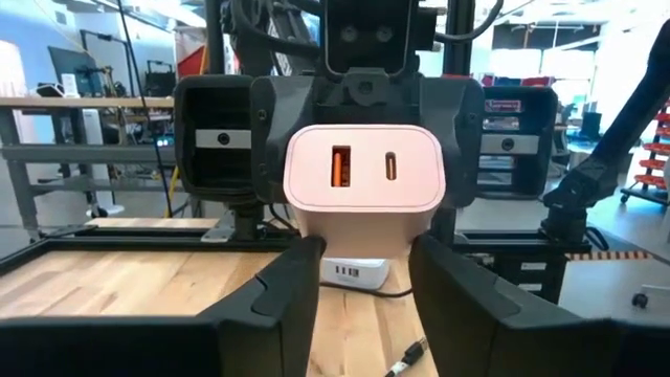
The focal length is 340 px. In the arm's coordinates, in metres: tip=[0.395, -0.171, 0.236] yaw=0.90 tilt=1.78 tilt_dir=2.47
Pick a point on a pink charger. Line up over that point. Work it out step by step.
Pink charger: at (364, 167)
Where the gripper would land: (369, 250)
Offset right in the picture ≈ -0.003 m
Offset up in the picture ≈ -0.011 m, after correcting for the viewing angle (in raw pixels, the point is above the landing spot)
Picture right, in the arm's axes = (cos(yaw), sin(yaw)) = (cos(0.90), sin(0.90)) = (0.622, 0.783)
Picture up, in the arm's axes = (-sin(yaw), cos(yaw)) = (-0.783, 0.622)
Move = offset right × picture right + offset up × picture up = -0.003 × (0.622, 0.783) + (-0.011) × (-0.783, 0.622) = (0.007, -0.009) m
Goal = tip + move = (0.395, -0.171) + (0.007, -0.009) = (0.402, -0.180) m
Length of the move = √(0.007² + (-0.009)²) = 0.011 m
Lined up to begin with (within 0.02 m)? 0.011 < 0.02, so yes
